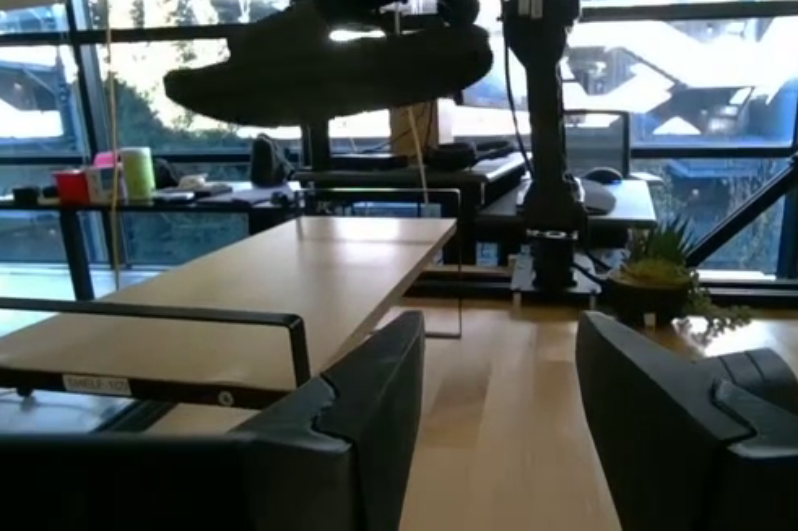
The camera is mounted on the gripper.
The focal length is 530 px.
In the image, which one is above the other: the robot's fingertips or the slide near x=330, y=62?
the slide near x=330, y=62
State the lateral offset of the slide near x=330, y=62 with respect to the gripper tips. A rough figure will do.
10 centimetres left
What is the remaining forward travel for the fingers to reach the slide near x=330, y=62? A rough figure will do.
roughly 29 centimetres
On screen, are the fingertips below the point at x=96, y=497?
no
